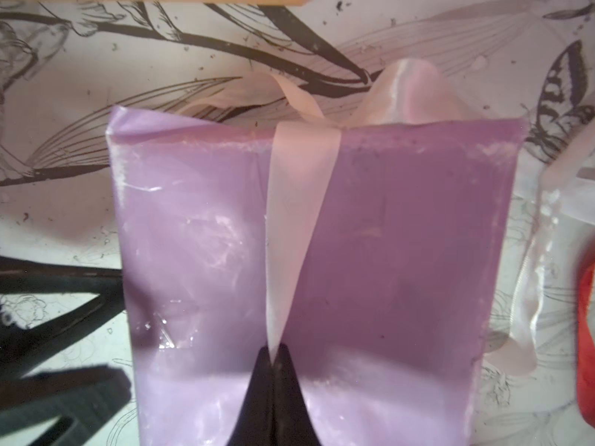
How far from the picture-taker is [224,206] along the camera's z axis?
0.082m

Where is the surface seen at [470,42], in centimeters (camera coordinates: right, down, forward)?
(9.6, -9.4, 14.9)

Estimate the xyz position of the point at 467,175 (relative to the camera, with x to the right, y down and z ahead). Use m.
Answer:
(0.051, -0.014, 0.082)

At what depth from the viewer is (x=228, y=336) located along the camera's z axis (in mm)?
91

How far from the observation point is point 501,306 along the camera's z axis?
0.180 meters

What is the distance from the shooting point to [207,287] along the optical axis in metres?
0.088

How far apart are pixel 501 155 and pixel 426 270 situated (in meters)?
0.038

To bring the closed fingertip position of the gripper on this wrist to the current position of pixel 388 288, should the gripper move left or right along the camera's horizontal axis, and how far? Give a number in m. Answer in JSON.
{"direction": "right", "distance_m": 0.040}

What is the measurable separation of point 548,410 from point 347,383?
19.6cm

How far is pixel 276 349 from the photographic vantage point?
89 millimetres

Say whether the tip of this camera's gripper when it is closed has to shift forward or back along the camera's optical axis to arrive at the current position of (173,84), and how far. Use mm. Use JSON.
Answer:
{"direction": "forward", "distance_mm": 49}

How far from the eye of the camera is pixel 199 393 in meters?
0.096

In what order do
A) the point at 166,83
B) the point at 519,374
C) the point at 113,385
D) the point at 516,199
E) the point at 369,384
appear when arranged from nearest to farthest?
the point at 113,385, the point at 369,384, the point at 166,83, the point at 516,199, the point at 519,374

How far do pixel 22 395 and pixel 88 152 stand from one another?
14.1cm

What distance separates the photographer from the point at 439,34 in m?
0.148

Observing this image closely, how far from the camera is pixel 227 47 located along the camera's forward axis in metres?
0.143

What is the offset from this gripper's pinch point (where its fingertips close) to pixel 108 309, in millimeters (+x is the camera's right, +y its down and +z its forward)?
(-76, -12, 10)

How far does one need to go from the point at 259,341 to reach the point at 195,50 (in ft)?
0.500

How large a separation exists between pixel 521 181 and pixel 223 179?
7.05 inches

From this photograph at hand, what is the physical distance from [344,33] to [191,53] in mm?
90

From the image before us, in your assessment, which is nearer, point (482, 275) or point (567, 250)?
point (482, 275)

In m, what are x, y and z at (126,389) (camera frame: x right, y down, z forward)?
(-0.055, 0.049, 0.075)

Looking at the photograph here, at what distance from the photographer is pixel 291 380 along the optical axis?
0.250ft

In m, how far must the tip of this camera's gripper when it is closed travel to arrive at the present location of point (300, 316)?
0.022

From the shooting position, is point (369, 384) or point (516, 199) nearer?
point (369, 384)

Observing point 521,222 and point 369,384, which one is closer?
point 369,384

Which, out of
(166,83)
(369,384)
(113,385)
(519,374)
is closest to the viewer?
(113,385)
